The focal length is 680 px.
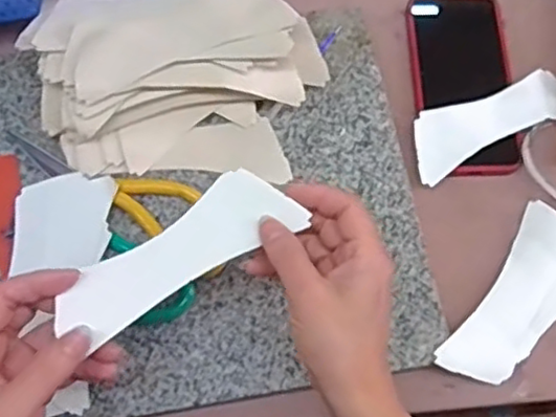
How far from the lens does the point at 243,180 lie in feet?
1.373

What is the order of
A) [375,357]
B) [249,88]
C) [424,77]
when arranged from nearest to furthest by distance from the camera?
[375,357], [249,88], [424,77]

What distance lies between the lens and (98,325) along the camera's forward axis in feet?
1.258

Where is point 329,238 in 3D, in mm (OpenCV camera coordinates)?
(31, 18, 418)

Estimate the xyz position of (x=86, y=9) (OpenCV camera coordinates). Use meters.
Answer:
(-0.141, -0.146, 0.500)

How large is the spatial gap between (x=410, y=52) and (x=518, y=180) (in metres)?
0.139

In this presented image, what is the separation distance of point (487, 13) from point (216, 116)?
258 mm

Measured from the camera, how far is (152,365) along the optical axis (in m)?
0.472

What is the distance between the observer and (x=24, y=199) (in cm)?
50.1

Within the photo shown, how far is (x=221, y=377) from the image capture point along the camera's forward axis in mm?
471

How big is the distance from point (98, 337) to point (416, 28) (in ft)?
1.232

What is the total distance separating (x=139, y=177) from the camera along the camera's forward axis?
0.515m

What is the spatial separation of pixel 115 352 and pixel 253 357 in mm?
114

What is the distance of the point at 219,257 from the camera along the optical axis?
41.1 centimetres

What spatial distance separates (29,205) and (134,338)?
0.125 metres

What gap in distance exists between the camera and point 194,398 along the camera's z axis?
0.466m

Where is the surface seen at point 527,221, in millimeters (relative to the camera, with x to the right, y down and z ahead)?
(193, 10, 534)

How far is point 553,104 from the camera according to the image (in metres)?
0.556

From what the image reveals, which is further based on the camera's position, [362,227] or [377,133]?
[377,133]

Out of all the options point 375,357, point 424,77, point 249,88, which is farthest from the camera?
point 424,77

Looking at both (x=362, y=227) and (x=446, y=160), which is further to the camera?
(x=446, y=160)

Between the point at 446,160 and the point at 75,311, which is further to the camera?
the point at 446,160

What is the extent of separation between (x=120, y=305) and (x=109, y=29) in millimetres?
213
